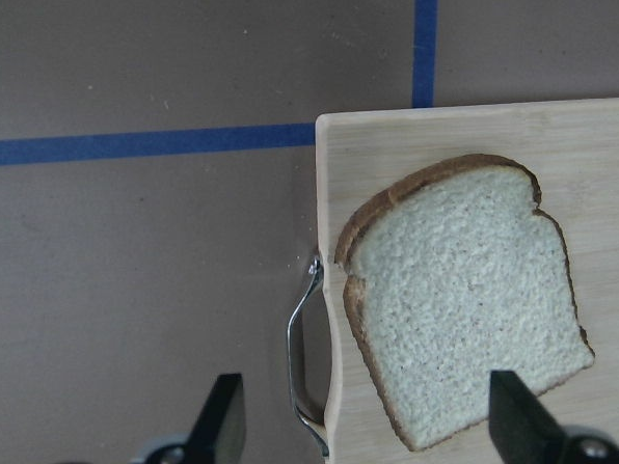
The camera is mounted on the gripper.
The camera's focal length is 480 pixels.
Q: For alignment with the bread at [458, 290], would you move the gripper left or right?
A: right
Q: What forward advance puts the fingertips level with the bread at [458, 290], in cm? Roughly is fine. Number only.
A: 6
